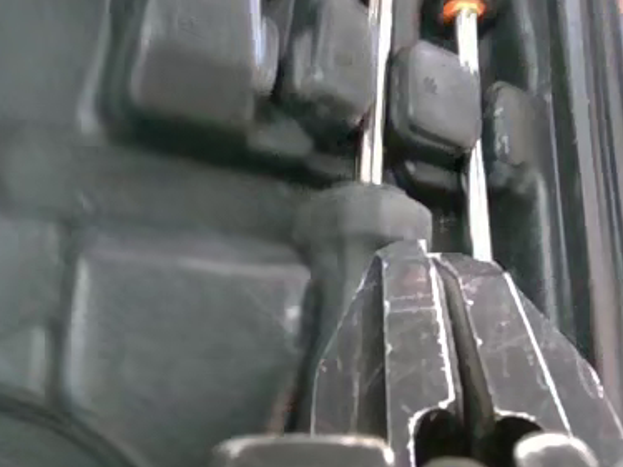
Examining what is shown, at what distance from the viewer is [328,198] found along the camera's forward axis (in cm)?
10.9

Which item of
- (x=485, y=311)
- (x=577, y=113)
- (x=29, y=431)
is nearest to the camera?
(x=485, y=311)

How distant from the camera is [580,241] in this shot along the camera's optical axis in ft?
0.393

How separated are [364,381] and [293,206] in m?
0.061

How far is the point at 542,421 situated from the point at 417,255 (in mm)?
33

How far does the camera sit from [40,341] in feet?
0.343

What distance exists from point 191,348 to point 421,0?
0.083 meters

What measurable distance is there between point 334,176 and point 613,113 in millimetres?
60

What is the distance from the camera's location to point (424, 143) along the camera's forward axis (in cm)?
12.1

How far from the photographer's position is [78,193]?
0.113 meters

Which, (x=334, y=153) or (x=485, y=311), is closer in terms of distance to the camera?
(x=485, y=311)

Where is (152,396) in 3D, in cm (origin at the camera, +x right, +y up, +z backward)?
(-2.5, -2.6, -10.5)

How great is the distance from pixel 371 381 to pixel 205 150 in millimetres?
64

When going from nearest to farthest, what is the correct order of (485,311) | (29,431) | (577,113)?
(485,311)
(29,431)
(577,113)

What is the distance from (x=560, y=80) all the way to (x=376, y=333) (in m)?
0.083

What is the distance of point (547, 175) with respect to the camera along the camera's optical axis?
0.126m

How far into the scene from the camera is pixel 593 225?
0.121 metres

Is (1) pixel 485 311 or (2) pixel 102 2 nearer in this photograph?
(1) pixel 485 311

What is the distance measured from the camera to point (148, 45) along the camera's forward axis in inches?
4.33

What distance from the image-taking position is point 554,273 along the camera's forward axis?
4.76 inches

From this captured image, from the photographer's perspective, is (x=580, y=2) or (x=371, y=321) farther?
(x=580, y=2)

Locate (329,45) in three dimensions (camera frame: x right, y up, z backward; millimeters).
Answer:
(4, 36, -127)

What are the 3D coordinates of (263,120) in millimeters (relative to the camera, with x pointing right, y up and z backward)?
(-9, 21, -123)
